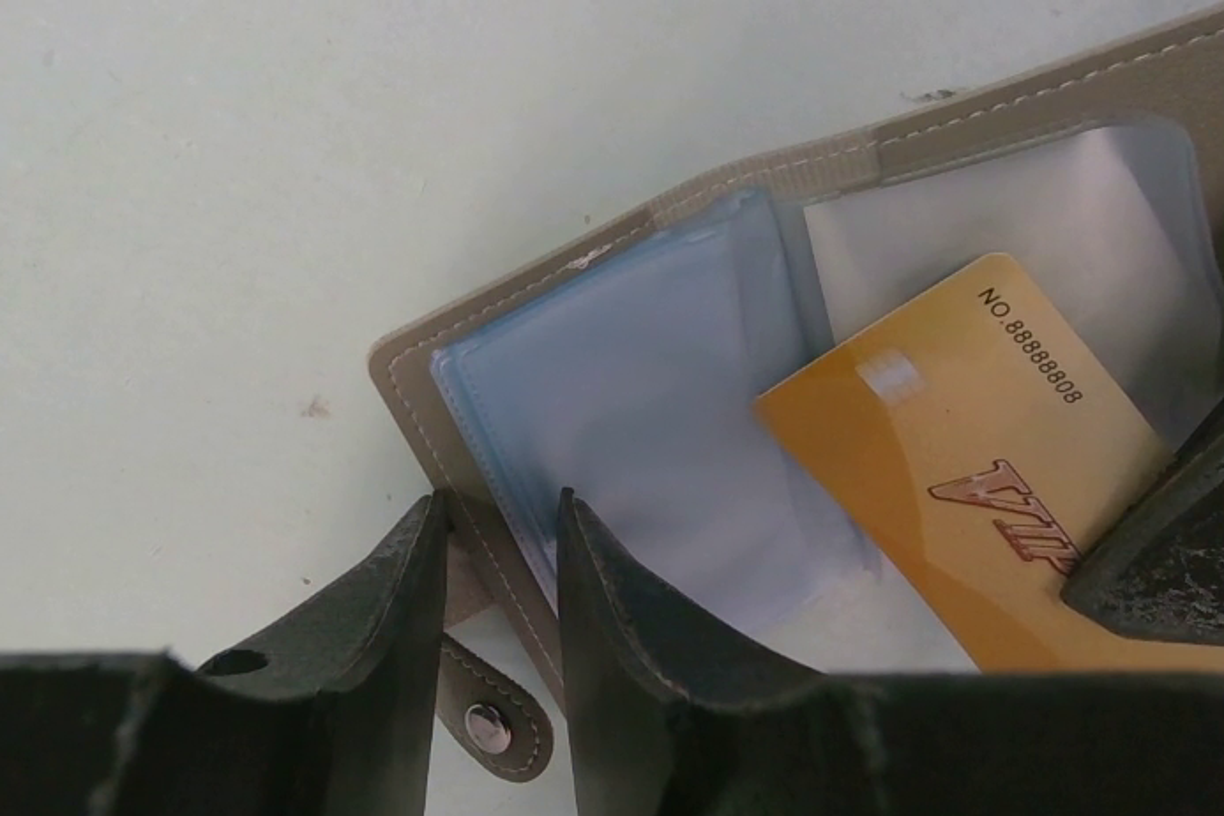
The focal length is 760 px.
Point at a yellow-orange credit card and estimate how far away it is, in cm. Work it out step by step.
Pixel: (961, 424)
Opposite edges: (925, 599), (1145, 421)
Span in the image = sqrt((1145 - 925)^2 + (599 - 421)^2) = 283 px
True span ≈ 4.9 cm
Distance = focal length * true span / span in the image = 760 * 4.9 / 283 = 13.2 cm
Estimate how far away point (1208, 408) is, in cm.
13.5
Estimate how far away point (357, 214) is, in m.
0.129
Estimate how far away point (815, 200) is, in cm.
13.0
